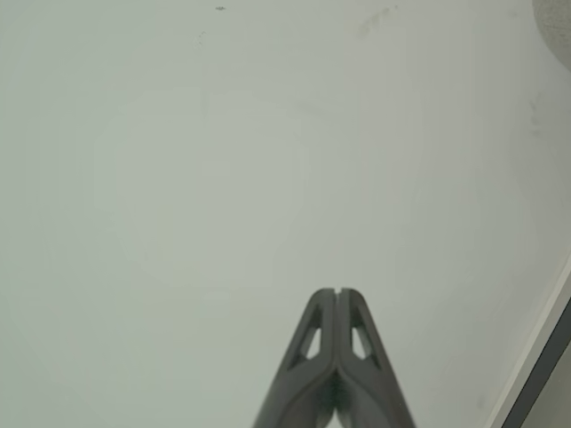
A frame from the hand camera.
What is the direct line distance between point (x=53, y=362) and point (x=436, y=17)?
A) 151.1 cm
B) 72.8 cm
B
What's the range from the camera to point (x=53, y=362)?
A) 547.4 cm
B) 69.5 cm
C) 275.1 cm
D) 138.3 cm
B
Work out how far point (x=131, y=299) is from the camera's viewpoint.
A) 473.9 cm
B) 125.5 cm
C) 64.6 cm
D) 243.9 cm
C
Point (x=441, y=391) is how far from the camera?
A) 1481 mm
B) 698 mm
B
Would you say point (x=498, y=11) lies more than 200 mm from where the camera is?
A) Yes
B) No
A
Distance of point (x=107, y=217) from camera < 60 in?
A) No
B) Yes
B
